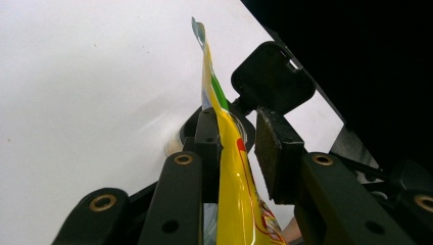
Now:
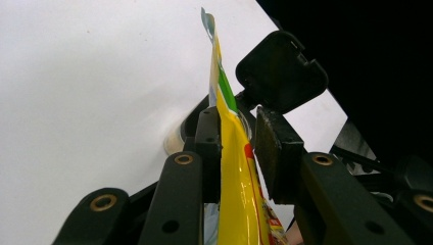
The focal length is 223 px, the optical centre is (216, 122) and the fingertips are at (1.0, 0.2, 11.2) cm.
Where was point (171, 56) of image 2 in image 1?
[171, 67]
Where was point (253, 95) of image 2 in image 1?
[248, 101]
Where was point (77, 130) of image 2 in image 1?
[83, 135]
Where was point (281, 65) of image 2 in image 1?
[272, 73]
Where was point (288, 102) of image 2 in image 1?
[282, 106]
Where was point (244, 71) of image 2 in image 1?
[239, 80]
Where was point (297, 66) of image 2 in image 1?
[287, 73]
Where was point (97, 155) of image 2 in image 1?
[102, 159]
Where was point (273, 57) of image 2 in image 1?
[264, 65]
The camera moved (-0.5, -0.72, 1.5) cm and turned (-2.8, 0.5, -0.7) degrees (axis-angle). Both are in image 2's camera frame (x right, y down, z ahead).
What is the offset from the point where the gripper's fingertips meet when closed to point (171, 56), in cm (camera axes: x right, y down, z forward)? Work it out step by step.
In image 1: (171, 67)
Lens distortion: small
Corrected for the turn = (171, 67) rotated by (2.8, -0.5, 0.7) degrees = (169, 55)
Shift in x = 169 - 171 = -2 px, too small to triangulate
Depth by eye ≈ 31.4 cm
Right of the camera = (x - centre x) · depth / focal length = (171 - 216) · 31.4 / 223 = -6.3 cm
Down from the camera = (y - centre y) · depth / focal length = (56 - 122) · 31.4 / 223 = -9.3 cm
From the fingertips = (right, down, depth) - fingertips = (-6.3, -9.3, 31.4) - (1.0, 0.2, 11.2) = (-7.3, -9.5, 20.2) cm
Between the fingers? no
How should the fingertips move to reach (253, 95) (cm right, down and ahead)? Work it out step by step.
In image 1: (248, 101)
Lens distortion: small
Corrected for the turn = (248, 101) rotated by (2.8, -0.5, 0.7) degrees = (247, 90)
Shift in x = 247 - 253 = -6 px, too small to triangulate
Depth by eye ≈ 24.3 cm
Right of the camera = (x - centre x) · depth / focal length = (253 - 216) · 24.3 / 223 = 4.0 cm
Down from the camera = (y - centre y) · depth / focal length = (95 - 122) · 24.3 / 223 = -2.9 cm
From the fingertips = (right, down, depth) - fingertips = (4.0, -2.9, 24.3) - (1.0, 0.2, 11.2) = (3.0, -3.1, 13.1) cm
Between the fingers? no
